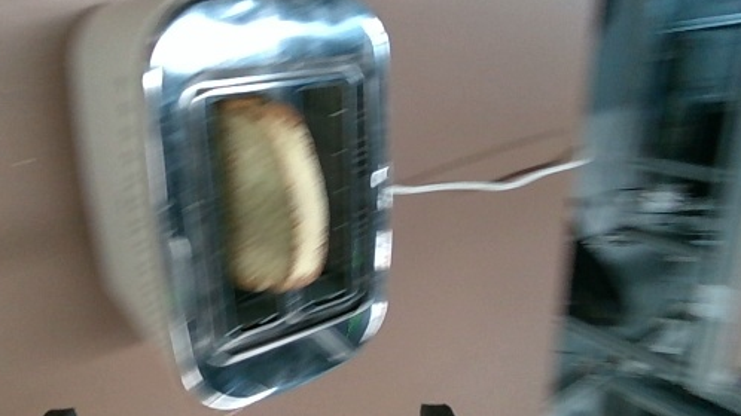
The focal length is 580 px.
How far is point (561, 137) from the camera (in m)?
0.75
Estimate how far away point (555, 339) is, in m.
0.87
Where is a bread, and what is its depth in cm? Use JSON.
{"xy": [273, 216], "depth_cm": 30.5}
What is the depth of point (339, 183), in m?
0.36
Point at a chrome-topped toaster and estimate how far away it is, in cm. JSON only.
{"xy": [115, 167], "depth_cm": 35.4}
